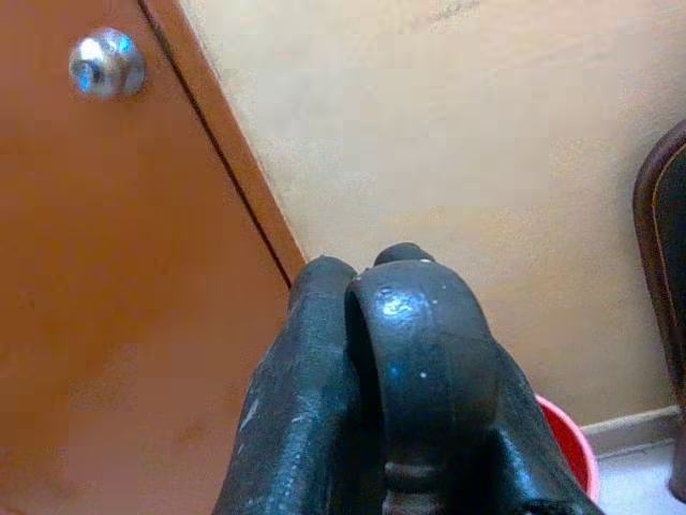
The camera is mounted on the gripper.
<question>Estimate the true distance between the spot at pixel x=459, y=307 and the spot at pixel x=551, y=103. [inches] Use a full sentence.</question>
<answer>The segment joining the spot at pixel x=459, y=307 and the spot at pixel x=551, y=103 has a length of 19.7 inches.</answer>
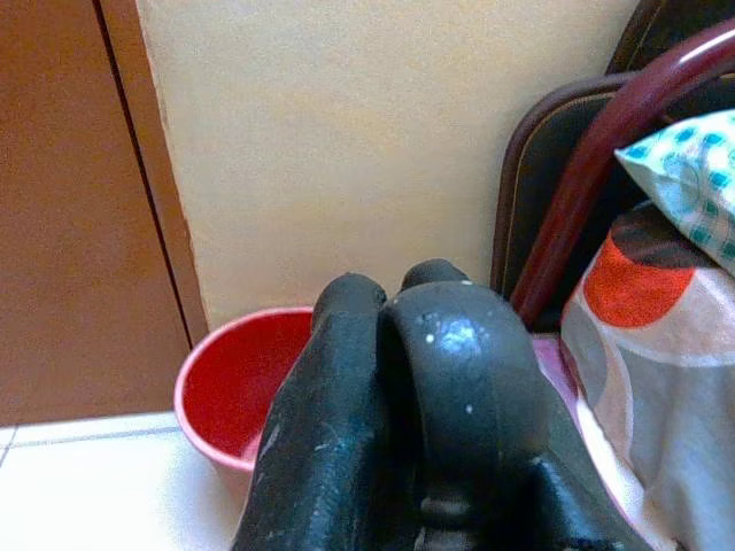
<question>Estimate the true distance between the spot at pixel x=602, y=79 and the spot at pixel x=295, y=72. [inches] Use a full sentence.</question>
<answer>The segment joining the spot at pixel x=602, y=79 and the spot at pixel x=295, y=72 has a length of 13.8 inches.</answer>
